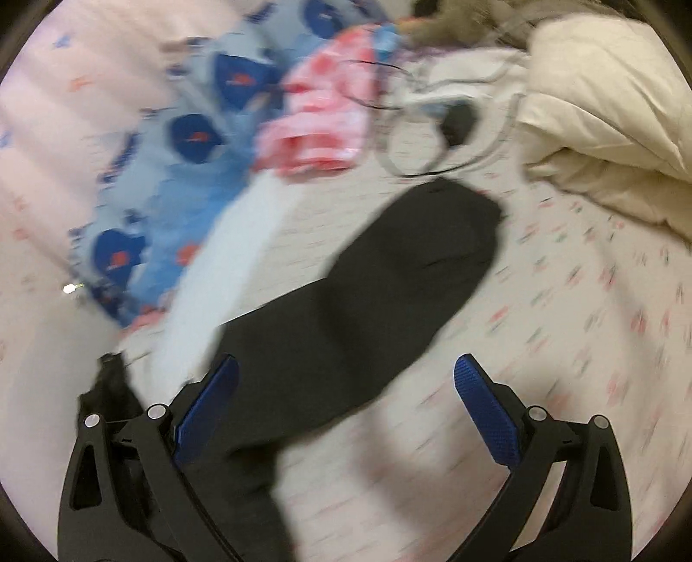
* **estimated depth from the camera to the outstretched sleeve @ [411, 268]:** 23.6 centimetres
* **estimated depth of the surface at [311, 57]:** 51.2 centimetres
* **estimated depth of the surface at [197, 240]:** 79.3 centimetres
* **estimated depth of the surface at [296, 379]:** 22.6 centimetres
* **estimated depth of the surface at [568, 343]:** 11.8 centimetres
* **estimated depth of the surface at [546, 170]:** 16.0 centimetres
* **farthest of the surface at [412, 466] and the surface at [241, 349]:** the surface at [241, 349]
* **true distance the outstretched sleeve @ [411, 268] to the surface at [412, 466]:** 16.6 centimetres
